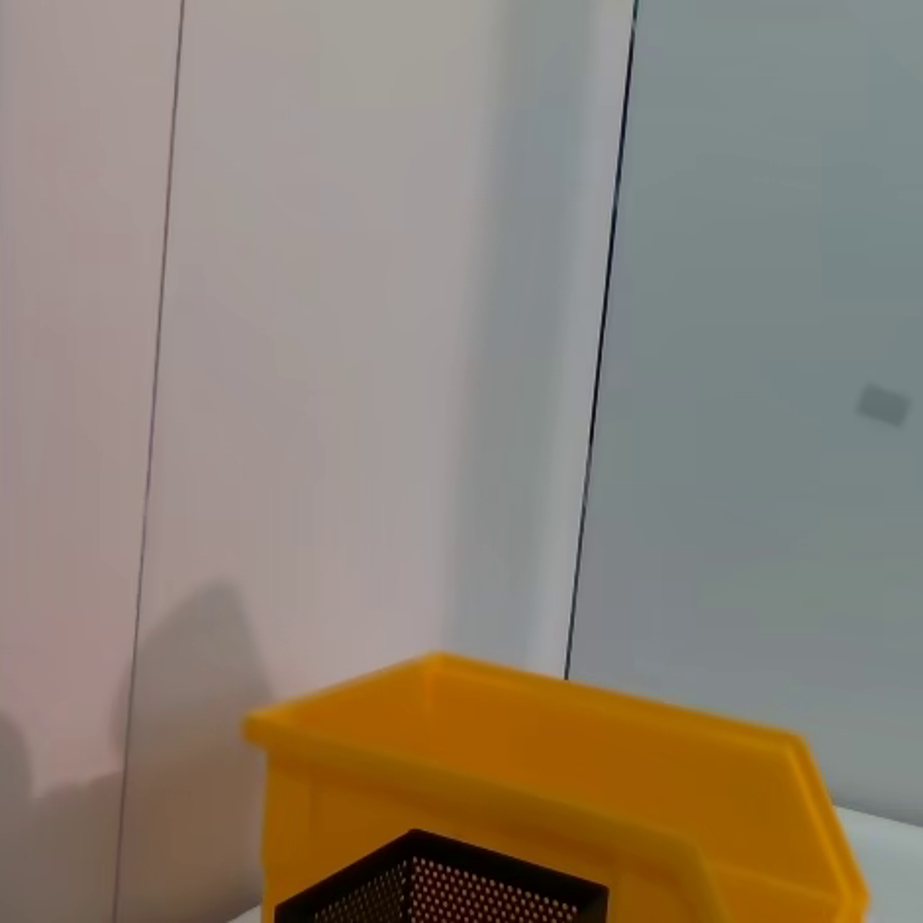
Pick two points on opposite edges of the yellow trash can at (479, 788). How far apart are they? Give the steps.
Physical span: about 22.3 cm
Endpoints: (265, 788), (825, 788)
Span in pixels = 825 - 265 = 560 px
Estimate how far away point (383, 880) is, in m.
0.375
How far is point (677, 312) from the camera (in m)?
0.809
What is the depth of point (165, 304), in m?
0.487
